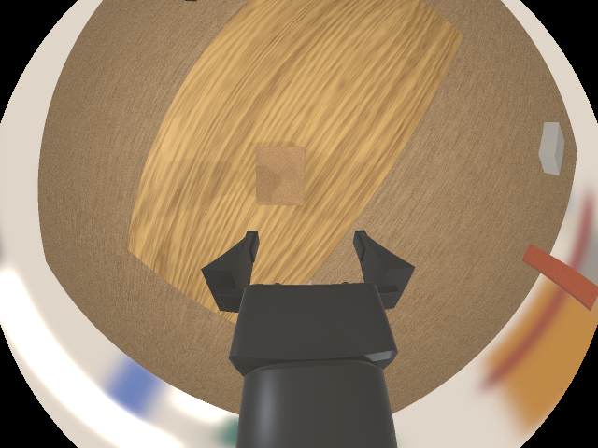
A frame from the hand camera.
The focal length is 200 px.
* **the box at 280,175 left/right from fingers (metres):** left by 0.037
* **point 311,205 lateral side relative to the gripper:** right
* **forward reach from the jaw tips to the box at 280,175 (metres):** 0.190
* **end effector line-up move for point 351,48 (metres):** right by 0.109, up by 0.268
